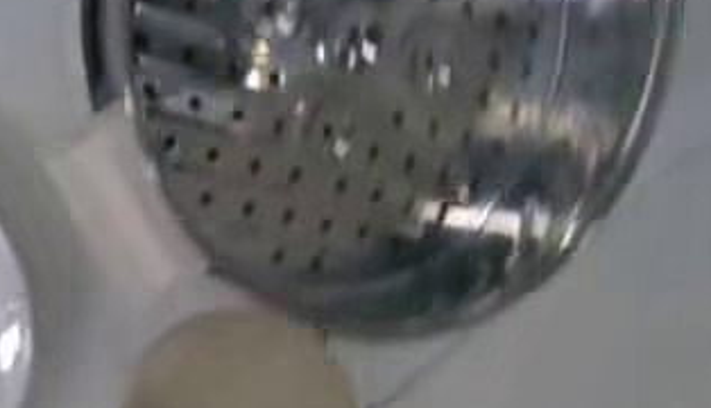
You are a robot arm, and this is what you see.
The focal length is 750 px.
(1) is the point at [245, 198] behind the point at [220, 397] depth-wise
A. No B. Yes
Solution: B
(2) is the point at [146, 159] behind the point at [200, 112] depth-wise
A. No B. Yes
Solution: A
(3) is the point at [675, 284] behind the point at [399, 141] depth-wise
A. No B. Yes
Solution: B
(4) In this picture, how far from the camera is the point at [617, 57]?
A. 203 millimetres B. 457 millimetres C. 304 millimetres
Solution: B
(5) Say how far the point at [399, 141] is from the point at [675, 284].
A. 468 millimetres B. 964 millimetres C. 227 millimetres
Solution: A
